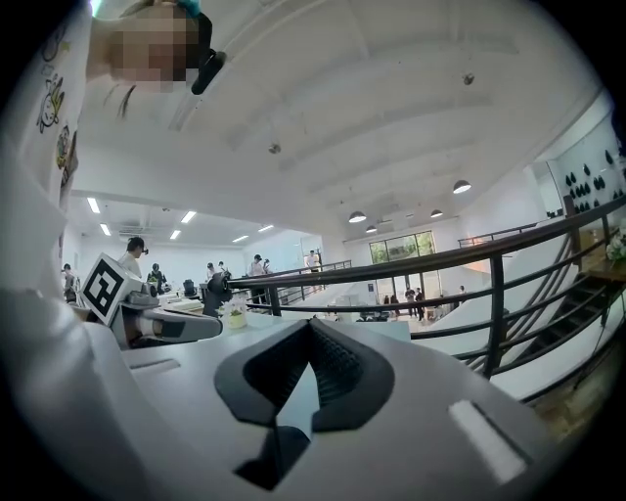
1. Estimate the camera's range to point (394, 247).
624 centimeters
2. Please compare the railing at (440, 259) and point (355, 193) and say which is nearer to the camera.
The railing at (440, 259)
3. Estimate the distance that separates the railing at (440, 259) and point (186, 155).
369 centimeters
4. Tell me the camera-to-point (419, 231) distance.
586 centimeters
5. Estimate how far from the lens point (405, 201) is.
546 centimeters
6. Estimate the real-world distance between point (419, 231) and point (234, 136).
752 centimeters
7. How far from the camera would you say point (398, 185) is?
455 centimeters
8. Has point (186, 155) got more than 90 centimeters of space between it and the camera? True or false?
True
